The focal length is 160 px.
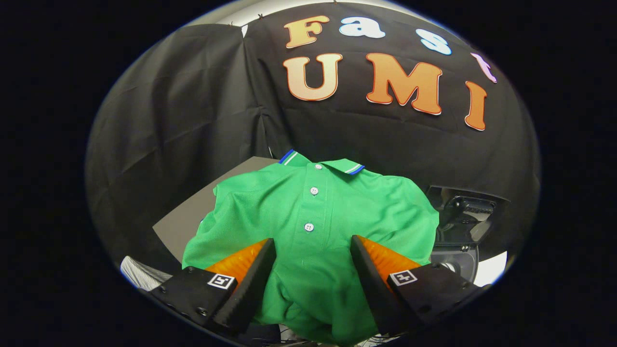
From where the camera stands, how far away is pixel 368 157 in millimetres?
778

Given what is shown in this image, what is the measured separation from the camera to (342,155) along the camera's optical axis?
2.730 feet

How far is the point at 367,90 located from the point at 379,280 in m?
0.771

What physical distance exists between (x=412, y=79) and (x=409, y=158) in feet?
1.548

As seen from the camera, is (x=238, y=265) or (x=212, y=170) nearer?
(x=238, y=265)

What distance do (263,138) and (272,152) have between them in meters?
0.118

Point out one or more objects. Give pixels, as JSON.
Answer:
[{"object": "green polo shirt", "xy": [313, 217]}, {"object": "grey board", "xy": [193, 212]}, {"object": "dark machine", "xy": [465, 212]}]

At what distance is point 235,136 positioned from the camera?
732mm

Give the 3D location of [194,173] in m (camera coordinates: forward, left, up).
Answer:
(0.565, 0.553, 0.013)

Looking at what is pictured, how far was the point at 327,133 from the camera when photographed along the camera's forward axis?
791 millimetres

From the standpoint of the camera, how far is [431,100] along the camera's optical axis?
47.4 cm

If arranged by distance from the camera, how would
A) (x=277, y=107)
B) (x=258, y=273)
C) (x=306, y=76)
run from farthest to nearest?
(x=277, y=107) → (x=306, y=76) → (x=258, y=273)

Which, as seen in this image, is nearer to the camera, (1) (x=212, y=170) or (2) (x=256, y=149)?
(1) (x=212, y=170)

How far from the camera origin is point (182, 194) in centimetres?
51.4

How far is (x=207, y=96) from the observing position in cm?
50.5

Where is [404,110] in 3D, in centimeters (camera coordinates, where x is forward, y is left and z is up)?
(56.9, -42.9, 35.2)

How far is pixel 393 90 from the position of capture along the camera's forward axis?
0.534 metres

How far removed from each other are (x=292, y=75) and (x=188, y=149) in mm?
668
